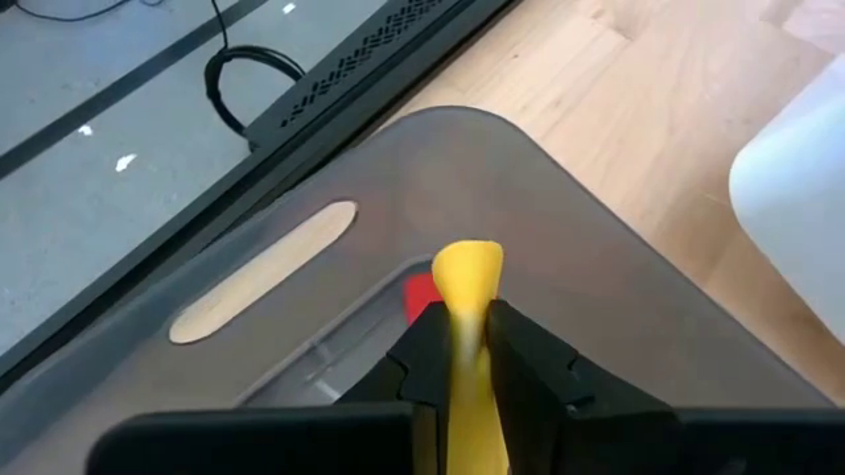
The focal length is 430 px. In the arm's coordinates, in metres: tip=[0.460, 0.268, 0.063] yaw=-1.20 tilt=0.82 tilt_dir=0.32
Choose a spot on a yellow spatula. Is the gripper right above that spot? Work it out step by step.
Yellow spatula: pixel (468, 261)
Where the gripper would land: (444, 361)
Gap right in the picture ≈ 0.001 m
Gap up in the picture ≈ 0.013 m
Picture right, in the arm's axes = (cos(yaw), sin(yaw)) = (cos(-1.20), sin(-1.20)) = (0.362, -0.932)
Picture up, in the arm's axes = (-sin(yaw), cos(yaw)) = (0.932, 0.362)
Move = gap right × picture right + gap up × picture up = 0.001 × (0.362, -0.932) + 0.013 × (0.932, 0.362) = (0.012, 0.004) m
Target = tip + move = (0.460, 0.268) + (0.012, 0.004) = (0.472, 0.272) m
Distance to move = √(0.012² + 0.004²) = 0.013 m
Lined up (within 0.02 m)? 0.013 < 0.02, so yes
